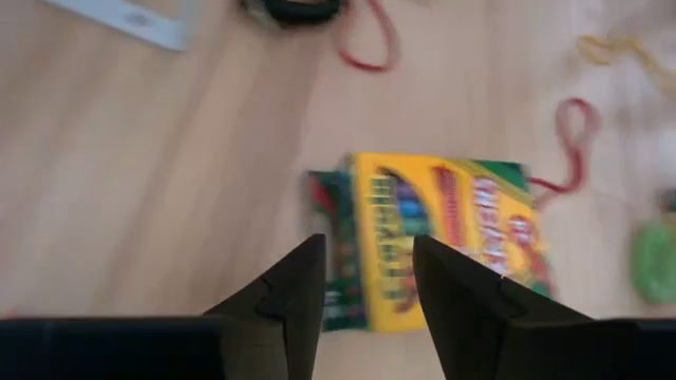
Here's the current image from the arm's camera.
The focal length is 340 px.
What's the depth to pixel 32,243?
11.6 cm

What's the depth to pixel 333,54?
18.8 cm

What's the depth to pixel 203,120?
15.1 cm

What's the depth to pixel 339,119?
17.6 cm

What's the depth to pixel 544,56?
26.3 cm

